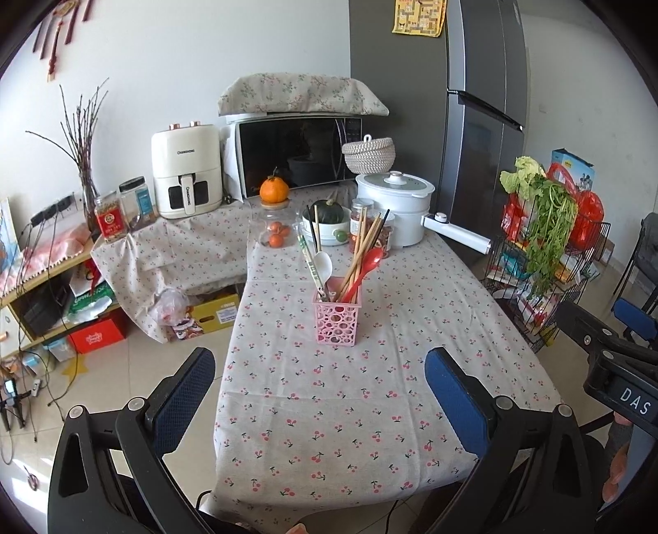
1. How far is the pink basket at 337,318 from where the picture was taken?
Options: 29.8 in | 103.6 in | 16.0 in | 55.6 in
16.0 in
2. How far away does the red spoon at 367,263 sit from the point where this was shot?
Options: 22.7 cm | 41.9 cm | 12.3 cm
41.9 cm
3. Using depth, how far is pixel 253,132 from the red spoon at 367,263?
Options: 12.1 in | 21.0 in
21.0 in
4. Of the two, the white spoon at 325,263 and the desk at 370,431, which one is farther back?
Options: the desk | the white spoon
the white spoon
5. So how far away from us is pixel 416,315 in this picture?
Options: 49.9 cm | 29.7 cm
49.9 cm
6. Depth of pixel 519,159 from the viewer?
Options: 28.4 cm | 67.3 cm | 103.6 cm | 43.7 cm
43.7 cm
